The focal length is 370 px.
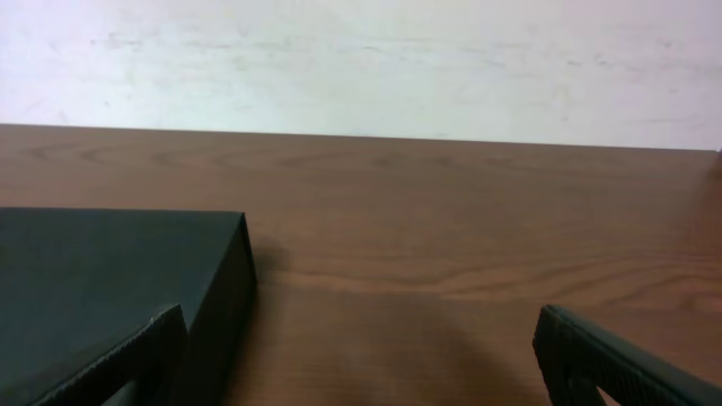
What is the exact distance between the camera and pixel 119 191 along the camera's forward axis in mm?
461

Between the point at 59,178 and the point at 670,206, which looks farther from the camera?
the point at 59,178

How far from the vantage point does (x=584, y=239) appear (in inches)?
15.63

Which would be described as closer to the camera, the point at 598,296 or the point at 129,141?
the point at 598,296

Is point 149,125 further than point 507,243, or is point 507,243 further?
point 149,125

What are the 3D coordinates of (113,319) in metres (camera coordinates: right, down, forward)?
(-0.135, 0.065, 0.200)

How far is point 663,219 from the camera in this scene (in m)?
0.433

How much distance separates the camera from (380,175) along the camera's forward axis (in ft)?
1.665

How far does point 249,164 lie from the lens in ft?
1.732

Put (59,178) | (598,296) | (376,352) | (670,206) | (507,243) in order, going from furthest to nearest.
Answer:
(59,178)
(670,206)
(507,243)
(598,296)
(376,352)

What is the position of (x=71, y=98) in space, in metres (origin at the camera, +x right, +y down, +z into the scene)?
(-0.474, -0.170, 0.600)

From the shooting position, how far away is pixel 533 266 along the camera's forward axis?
360 millimetres

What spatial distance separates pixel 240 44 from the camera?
1.761 ft

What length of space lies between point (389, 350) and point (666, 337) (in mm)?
225

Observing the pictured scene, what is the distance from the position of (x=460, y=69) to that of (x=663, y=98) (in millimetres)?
311

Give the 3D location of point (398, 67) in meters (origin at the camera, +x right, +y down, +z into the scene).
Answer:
(0.061, -0.198, 0.540)

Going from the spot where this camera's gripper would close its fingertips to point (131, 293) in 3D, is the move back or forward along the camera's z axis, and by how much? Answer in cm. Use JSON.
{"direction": "forward", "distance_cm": 12.1}

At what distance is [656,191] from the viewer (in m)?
0.485

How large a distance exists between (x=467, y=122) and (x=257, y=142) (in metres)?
0.336

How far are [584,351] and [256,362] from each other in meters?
0.246

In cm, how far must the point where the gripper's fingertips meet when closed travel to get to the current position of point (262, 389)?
19.6

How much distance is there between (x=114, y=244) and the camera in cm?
25.4

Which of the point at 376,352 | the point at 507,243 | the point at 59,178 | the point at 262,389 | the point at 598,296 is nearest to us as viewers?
the point at 262,389

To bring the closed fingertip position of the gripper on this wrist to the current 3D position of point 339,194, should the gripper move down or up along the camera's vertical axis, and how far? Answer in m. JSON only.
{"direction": "up", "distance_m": 0.043}

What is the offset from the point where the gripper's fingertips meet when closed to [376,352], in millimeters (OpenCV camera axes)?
(14, 80, 184)

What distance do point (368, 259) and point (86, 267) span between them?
228 millimetres

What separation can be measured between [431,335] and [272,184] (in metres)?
0.286
